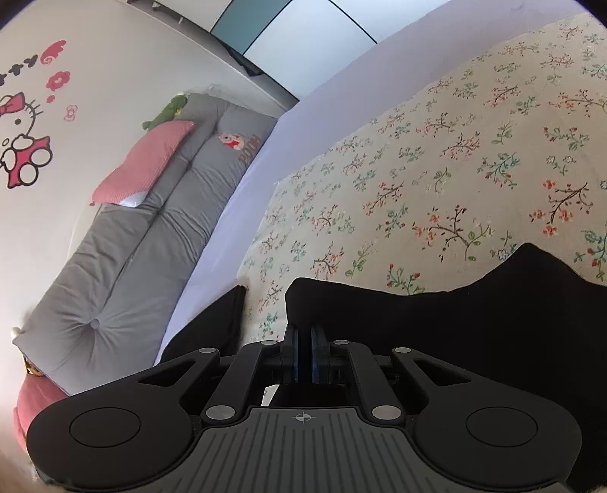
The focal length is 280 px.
(1) what is distance of the point at <255, 57> to the camera
Solution: 146.8cm.
(2) What's the depth of the point at <154, 320> in this frame?
Solution: 77.3cm.
(3) How far is the point at <86, 152> to the point at <423, 308>?
Solution: 135.9cm.
(4) how far between the point at <85, 212> and the point at <417, 324>
Solution: 118.5cm.
(5) Tell me which of the point at <423, 308> and the point at <85, 212> sits nearer to the lens.
Solution: The point at <423, 308>.
(6) What's the depth of the point at <417, 324> in this frame?
Solution: 17.5cm.
(7) How much distance separates the camera from the point at <86, 152>?
Solution: 89.1cm.
(8) How far do you reckon the point at <96, 334> is from the point at <255, 57>?
Solution: 176.9cm.
